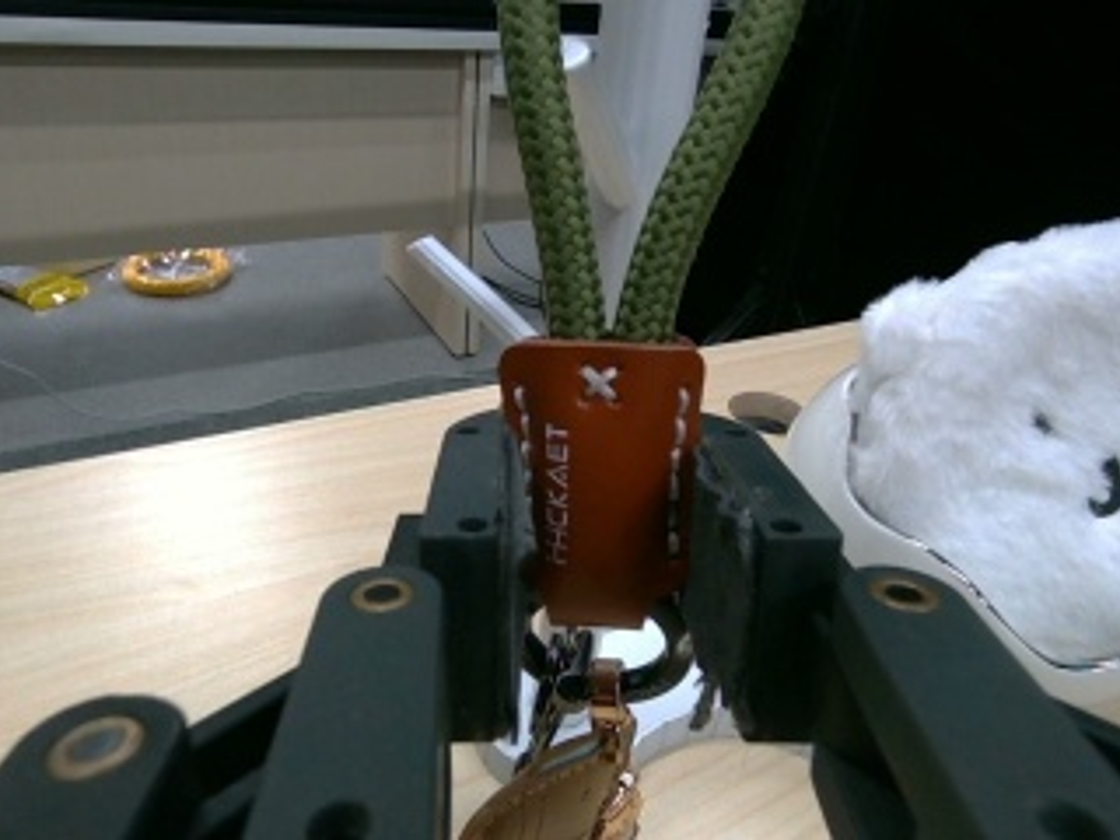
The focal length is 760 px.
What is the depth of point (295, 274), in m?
2.243
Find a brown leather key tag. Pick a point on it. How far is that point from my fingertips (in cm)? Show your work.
Where the fingertips would meet: at (600, 470), depth ≈ 11.4 cm
Brown leather key tag: at (600, 393), depth ≈ 9.5 cm
Forward = object depth − fingertip depth = 9.5 − 11.4 = -1.9 cm
Right of the fingertips ≈ -0.2 cm
Down from the fingertips ≈ -1.1 cm
Straight-line distance = √(forward² + right² + down²) = √((-1.9)² + (-0.2)² + (-1.1)²) = 2.2 cm
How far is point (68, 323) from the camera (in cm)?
188.4
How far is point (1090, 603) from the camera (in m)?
0.220
